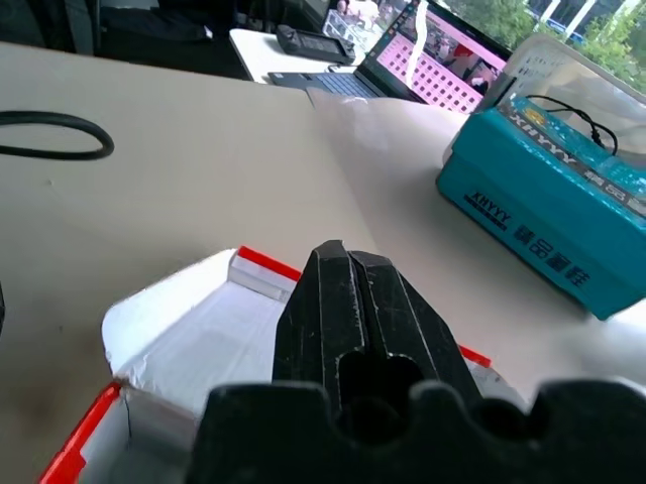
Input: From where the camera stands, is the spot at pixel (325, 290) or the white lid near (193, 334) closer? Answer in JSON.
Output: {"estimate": "spot at pixel (325, 290)"}
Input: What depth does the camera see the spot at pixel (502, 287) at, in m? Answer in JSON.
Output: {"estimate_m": 0.361}
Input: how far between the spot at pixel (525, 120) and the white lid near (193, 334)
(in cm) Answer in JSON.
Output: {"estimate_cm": 38.6}
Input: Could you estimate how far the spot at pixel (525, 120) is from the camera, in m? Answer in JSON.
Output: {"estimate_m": 0.402}
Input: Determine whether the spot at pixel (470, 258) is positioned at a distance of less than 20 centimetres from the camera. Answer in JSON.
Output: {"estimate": false}
